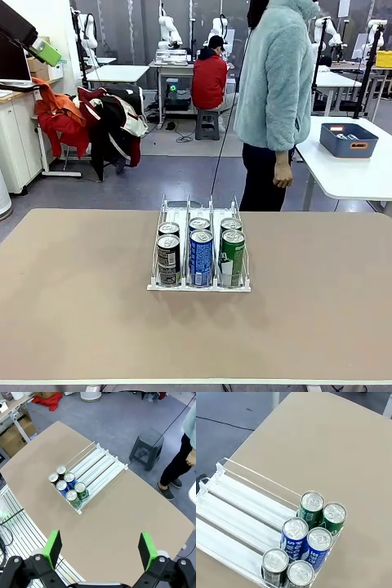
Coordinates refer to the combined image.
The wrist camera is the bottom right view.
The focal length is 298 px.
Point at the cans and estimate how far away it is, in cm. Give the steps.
Location: (308, 543)
Opposite edges: (306, 542), (326, 553)
Size in pixels = sqrt((326 - 306)^2 + (553 - 542)^2) = 23 px
True size: about 4.6 cm
Distance from the camera = focal length * true size / size in pixels = 298 * 4.6 / 23 = 59.6 cm
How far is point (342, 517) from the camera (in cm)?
60.8
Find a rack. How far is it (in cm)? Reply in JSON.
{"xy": [229, 510], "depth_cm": 75.7}
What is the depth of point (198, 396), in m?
2.298
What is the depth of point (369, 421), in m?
0.955
